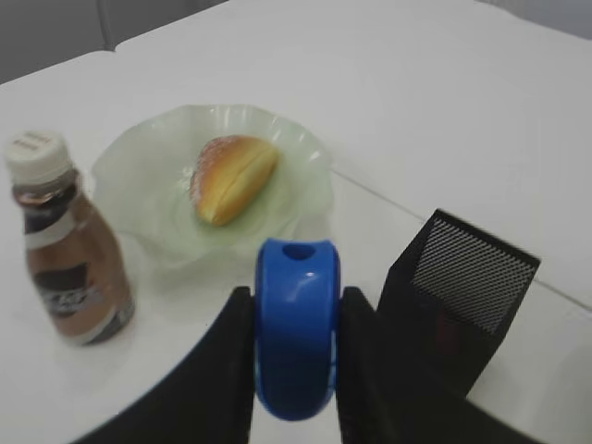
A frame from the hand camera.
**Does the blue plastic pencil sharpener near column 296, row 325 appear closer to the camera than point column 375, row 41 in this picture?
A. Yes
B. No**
A.

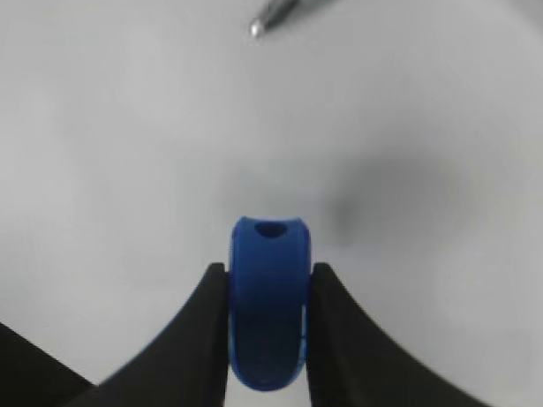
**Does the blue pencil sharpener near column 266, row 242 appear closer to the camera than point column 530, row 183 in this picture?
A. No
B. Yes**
B.

